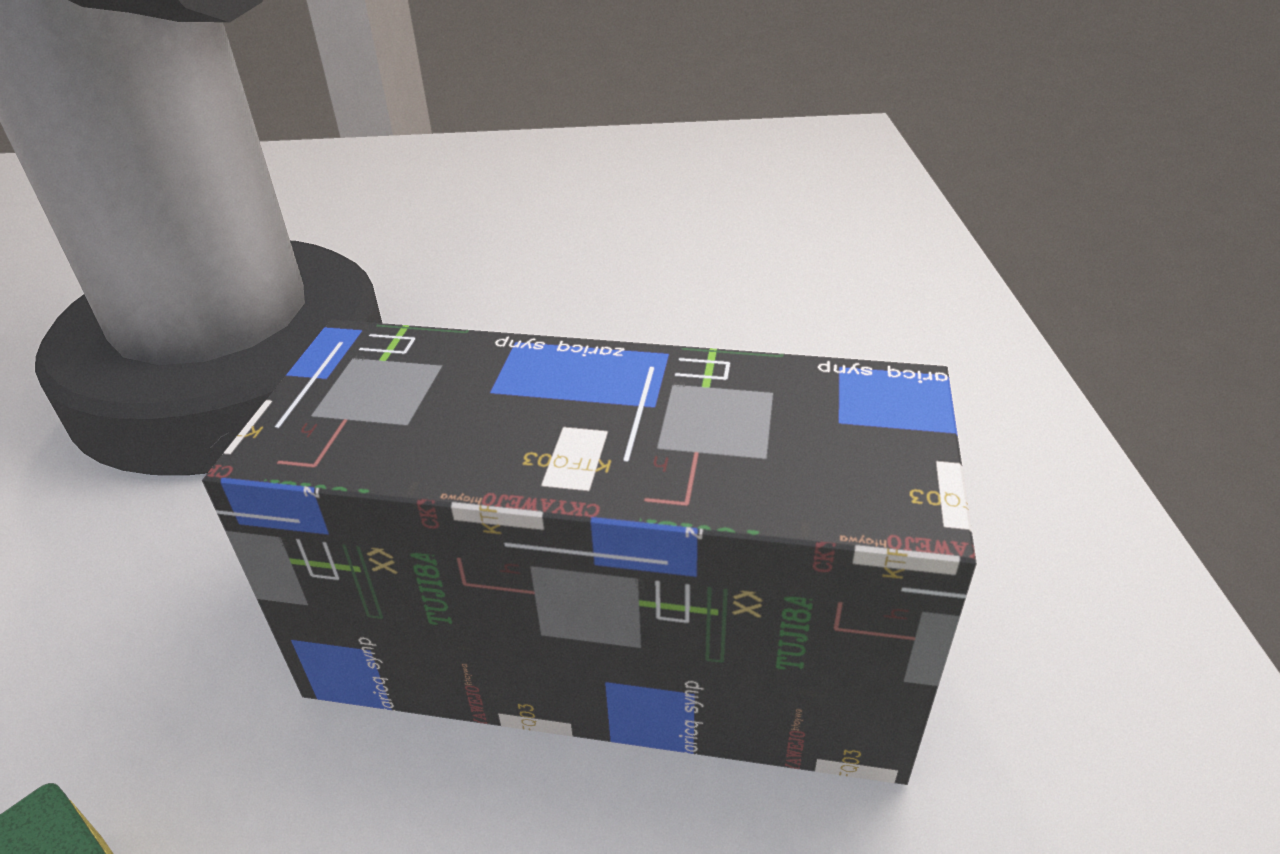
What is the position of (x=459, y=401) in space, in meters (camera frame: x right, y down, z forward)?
(-0.046, -0.006, 0.226)

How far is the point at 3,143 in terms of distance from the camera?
255.1cm

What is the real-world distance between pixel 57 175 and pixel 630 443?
22.0 cm

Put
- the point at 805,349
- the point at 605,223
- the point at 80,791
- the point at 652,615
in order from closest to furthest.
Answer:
1. the point at 652,615
2. the point at 80,791
3. the point at 805,349
4. the point at 605,223

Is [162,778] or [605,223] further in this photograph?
[605,223]

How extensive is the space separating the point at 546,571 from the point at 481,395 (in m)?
0.050

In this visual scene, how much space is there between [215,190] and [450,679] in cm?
19.0

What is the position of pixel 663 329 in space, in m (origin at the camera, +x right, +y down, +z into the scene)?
(0.011, -0.044, 0.408)

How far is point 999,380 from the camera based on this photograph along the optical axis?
372 mm

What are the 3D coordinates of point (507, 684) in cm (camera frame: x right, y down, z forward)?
(-3.5, 6.9, 23.9)

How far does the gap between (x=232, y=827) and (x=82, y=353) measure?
203 millimetres

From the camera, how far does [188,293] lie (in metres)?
0.320

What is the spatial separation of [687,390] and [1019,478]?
0.534 feet

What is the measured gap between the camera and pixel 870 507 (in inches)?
7.61

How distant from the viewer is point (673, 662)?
22.0 centimetres

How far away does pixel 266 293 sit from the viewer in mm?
341

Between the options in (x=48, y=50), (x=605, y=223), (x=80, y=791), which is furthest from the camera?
(x=605, y=223)

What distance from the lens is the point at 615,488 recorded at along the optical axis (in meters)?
0.200

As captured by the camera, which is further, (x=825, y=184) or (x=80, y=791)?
(x=825, y=184)

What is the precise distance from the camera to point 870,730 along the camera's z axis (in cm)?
22.4

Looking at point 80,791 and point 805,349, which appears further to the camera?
point 805,349

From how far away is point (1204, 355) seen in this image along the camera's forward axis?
160.4 cm

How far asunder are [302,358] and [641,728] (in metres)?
0.135
